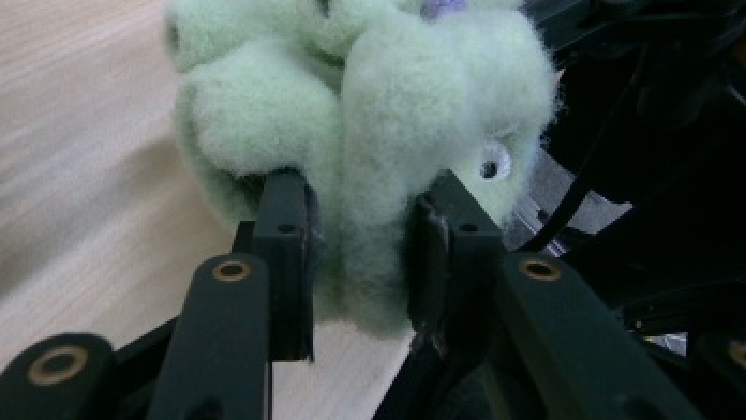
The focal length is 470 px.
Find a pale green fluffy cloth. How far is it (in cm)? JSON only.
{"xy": [414, 95], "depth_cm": 7.6}
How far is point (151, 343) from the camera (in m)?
0.065
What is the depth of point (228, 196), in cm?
9.9
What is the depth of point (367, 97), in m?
0.079
